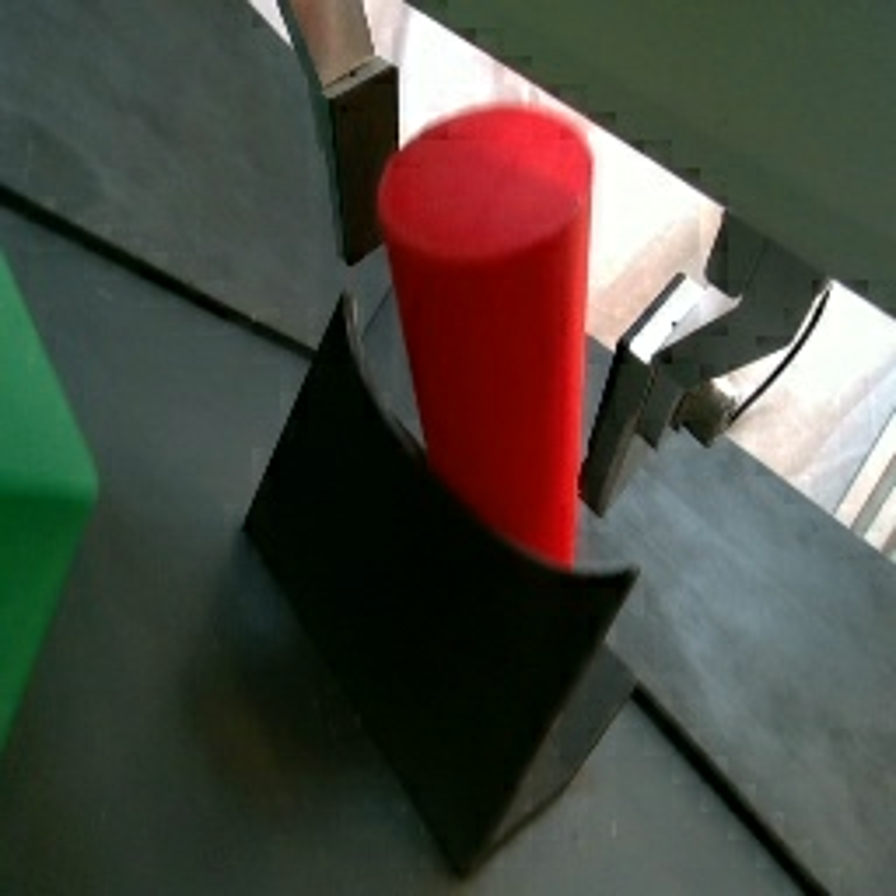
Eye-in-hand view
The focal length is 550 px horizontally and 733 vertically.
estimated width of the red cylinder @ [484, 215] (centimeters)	4.2
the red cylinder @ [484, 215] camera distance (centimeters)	11.7
